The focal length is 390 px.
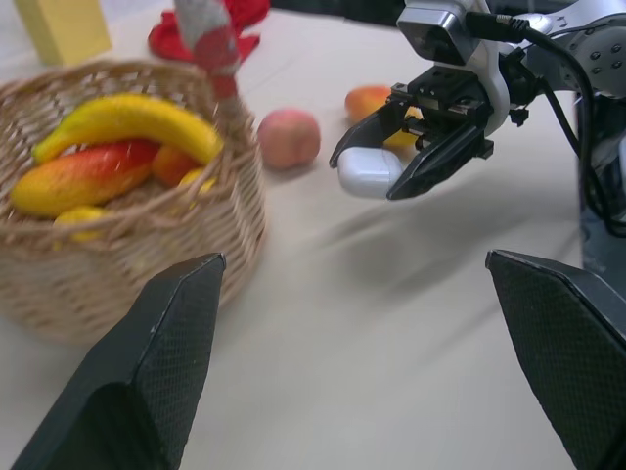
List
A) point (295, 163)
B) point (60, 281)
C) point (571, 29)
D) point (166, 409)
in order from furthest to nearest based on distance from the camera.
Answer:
point (295, 163), point (571, 29), point (60, 281), point (166, 409)

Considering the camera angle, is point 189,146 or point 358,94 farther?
point 358,94

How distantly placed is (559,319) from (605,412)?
0.017 metres

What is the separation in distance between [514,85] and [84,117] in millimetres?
338

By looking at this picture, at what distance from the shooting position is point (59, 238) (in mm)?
192

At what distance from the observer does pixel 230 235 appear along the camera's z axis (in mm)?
249

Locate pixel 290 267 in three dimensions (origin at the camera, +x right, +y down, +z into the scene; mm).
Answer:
(-14, 24, 304)

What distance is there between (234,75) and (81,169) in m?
0.180

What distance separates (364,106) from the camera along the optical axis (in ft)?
1.363

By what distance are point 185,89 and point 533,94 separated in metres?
0.270

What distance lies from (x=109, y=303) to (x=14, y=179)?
0.560 feet

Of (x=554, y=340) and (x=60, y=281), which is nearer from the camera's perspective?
(x=554, y=340)

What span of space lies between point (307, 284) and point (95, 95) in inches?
9.65

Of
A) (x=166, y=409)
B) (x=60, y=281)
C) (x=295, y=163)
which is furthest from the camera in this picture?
(x=295, y=163)

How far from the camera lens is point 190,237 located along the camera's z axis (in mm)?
228

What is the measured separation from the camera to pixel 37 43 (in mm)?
625

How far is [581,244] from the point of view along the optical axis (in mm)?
329

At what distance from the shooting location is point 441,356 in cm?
25.5

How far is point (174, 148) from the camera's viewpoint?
31.1 cm

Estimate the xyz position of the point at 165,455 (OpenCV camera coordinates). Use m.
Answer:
(-0.024, 0.036, 0.064)

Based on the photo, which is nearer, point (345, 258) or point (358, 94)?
point (345, 258)

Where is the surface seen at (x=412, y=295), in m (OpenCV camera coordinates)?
(0.076, 0.043, 0.288)

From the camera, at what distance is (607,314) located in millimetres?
62
